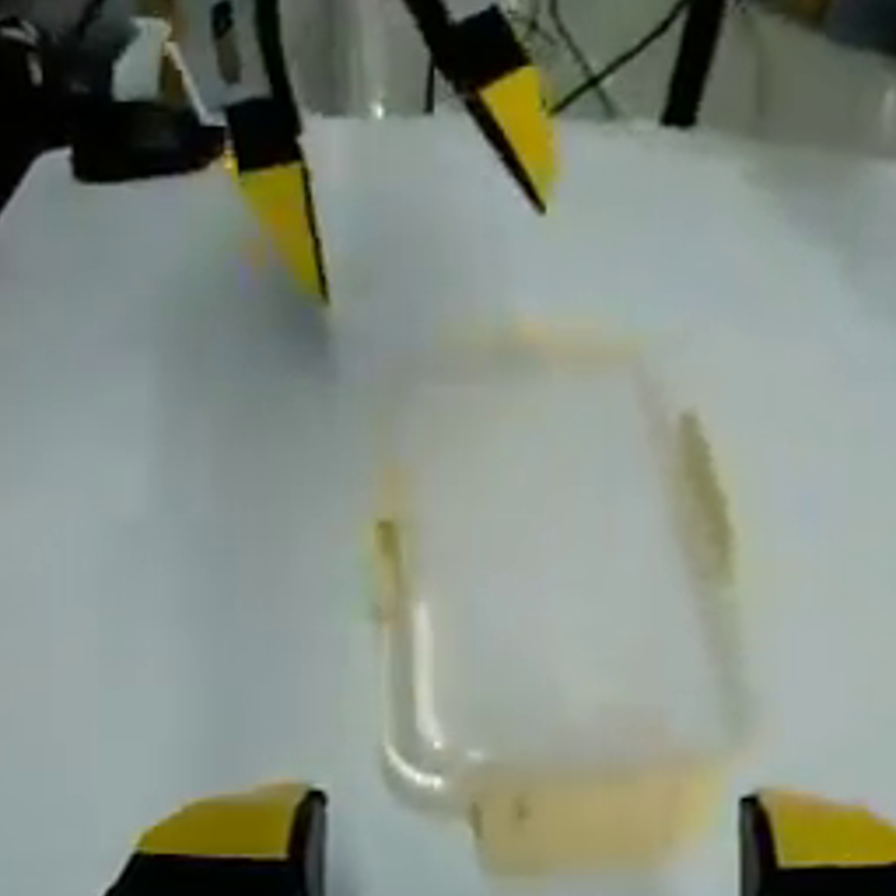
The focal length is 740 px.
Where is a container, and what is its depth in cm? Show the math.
Location: (544, 551)
Edges: (377, 608), (737, 588)
Size in pixels = √((737 - 377)² + (608 - 588)²) = 361 px
Real size ≈ 11.5 cm
Distance from the camera = focal length · real size / size in pixels = 740 · 11.5 / 361 = 23.6 cm
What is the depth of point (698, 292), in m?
0.344
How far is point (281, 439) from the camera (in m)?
0.253
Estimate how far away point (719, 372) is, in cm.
30.5
